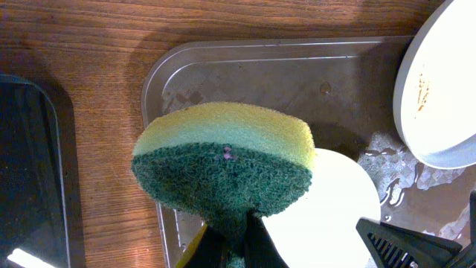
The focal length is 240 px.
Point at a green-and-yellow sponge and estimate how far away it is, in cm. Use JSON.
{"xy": [224, 159], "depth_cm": 6.5}
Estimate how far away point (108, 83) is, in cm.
19.2
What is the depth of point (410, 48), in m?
0.211
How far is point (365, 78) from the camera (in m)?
0.235
